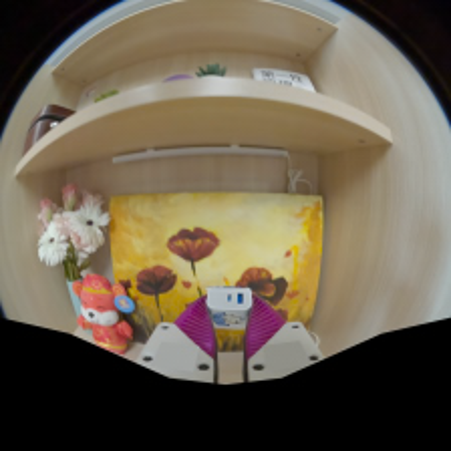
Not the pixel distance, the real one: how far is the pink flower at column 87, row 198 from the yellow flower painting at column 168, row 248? roughly 0.246 m
